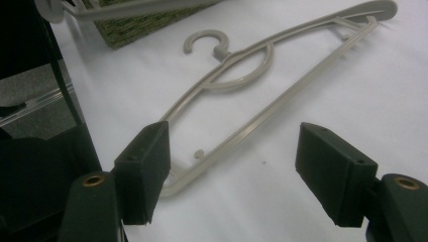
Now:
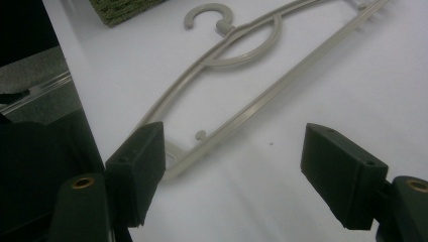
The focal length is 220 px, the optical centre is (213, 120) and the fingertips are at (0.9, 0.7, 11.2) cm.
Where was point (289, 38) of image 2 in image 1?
[280, 64]
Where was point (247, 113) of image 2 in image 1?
[244, 132]
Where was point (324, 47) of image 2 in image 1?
[312, 74]
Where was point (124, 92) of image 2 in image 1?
[126, 111]
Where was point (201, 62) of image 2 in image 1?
[199, 84]
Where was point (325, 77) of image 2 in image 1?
[313, 100]
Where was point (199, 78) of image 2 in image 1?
[198, 100]
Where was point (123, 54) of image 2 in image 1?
[126, 76]
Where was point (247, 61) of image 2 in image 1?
[243, 84]
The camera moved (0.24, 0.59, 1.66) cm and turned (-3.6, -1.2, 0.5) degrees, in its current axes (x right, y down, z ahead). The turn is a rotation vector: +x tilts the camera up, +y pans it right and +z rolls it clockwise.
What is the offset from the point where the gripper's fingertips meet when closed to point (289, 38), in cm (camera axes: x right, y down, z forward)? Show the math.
Same point in image 1: (280, 64)
Lens distortion: small
Corrected for the turn = (280, 64) rotated by (3.6, 1.2, -0.5) degrees = (286, 48)
Disparity in y = 48 - 38 = 10 px
Pixels from centre = 48 - 120 = -72 px
Depth = (focal length × move down - pixels from centre × move ahead) / disparity = (220 × 0.59 - (-72) × 1.66) / 10 = (129.8 - (-119.52)) / 10 = 249.32 / 10 = 24.9 cm
Right of the camera = (x - centre x) × depth / focal length = (289 - 213) × 24.9 / 220 = 8.6 cm
Down from the camera = (y - centre y) × depth / focal length = (38 - 120) × 24.9 / 220 = -9.3 cm
From the fingertips = (right, down, depth) - fingertips = (8.6, -9.3, 24.9) - (0.9, 0.7, 11.2) = (7.7, -10.0, 13.7) cm
Between the fingers? no
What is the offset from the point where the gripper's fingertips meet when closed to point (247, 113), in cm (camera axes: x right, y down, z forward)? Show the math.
Same point in image 1: (244, 132)
Lens distortion: small
Corrected for the turn = (244, 132) rotated by (3.6, 1.2, -0.5) degrees = (249, 118)
Disparity in y = 118 - 113 = 5 px, too small to triangulate
Estimated depth ≈ 19.1 cm
Right of the camera = (x - centre x) × depth / focal length = (247 - 213) × 19.1 / 220 = 3.0 cm
Down from the camera = (y - centre y) × depth / focal length = (113 - 120) × 19.1 / 220 = -0.6 cm
From the fingertips = (right, down, depth) - fingertips = (3.0, -0.6, 19.1) - (0.9, 0.7, 11.2) = (2.1, -1.3, 7.9) cm
Between the fingers? no
